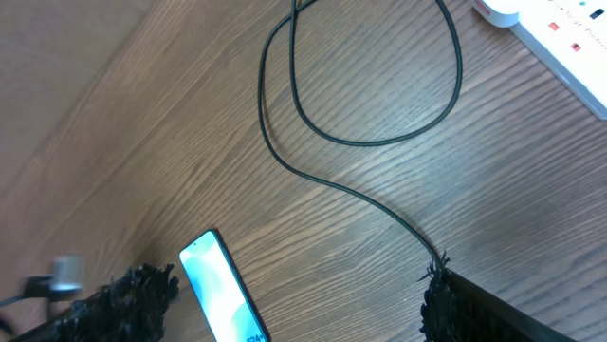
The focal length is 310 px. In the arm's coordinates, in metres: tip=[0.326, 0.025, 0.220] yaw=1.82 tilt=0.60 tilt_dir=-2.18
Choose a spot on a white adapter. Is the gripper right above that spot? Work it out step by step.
White adapter: pixel (560, 27)
Going straight down, the gripper lands at: (397, 208)
Offset right in the picture ≈ 0.123 m
Offset up in the picture ≈ 0.147 m
Picture right, in the arm's axes = (cos(yaw), sin(yaw)) = (cos(1.82), sin(1.82)) = (-0.247, 0.969)
Picture up, in the arm's axes = (-sin(yaw), cos(yaw)) = (-0.969, -0.247)
Move = offset right · picture right + offset up · picture up = 0.123 · (-0.247, 0.969) + 0.147 · (-0.969, -0.247) = (-0.173, 0.083) m
Goal = tip + move = (0.326, 0.025) + (-0.173, 0.083) = (0.153, 0.108) m
Length of the move = √((-0.173)² + 0.083²) = 0.192 m
Lined up (within 0.02 m)? 0.192 ≥ 0.02, so no
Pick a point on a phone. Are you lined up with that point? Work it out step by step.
Phone: pixel (230, 313)
Going straight down, the gripper lands at: (397, 208)
Offset right in the picture ≈ -0.200 m
Offset up in the picture ≈ -0.141 m
Picture right, in the arm's axes = (cos(yaw), sin(yaw)) = (cos(1.82), sin(1.82)) = (-0.247, 0.969)
Picture up, in the arm's axes = (-sin(yaw), cos(yaw)) = (-0.969, -0.247)
Move = offset right · picture right + offset up · picture up = -0.200 · (-0.247, 0.969) + (-0.141) · (-0.969, -0.247) = (0.186, -0.159) m
Goal = tip + move = (0.326, 0.025) + (0.186, -0.159) = (0.512, -0.134) m
Length of the move = √(0.186² + (-0.159)²) = 0.245 m
Lined up (within 0.02 m)? 0.245 ≥ 0.02, so no
